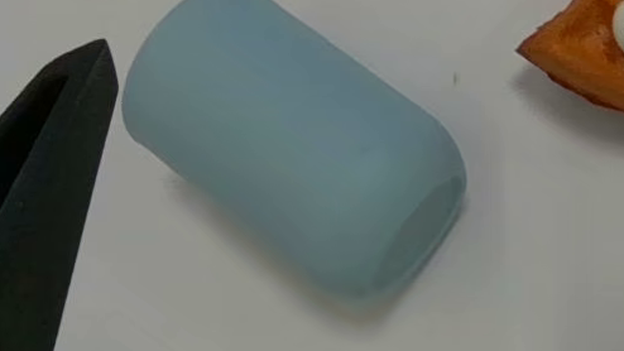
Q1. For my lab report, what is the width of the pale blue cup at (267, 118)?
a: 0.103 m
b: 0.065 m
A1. b: 0.065 m

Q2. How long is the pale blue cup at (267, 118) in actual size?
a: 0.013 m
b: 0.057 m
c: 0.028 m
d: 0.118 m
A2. d: 0.118 m

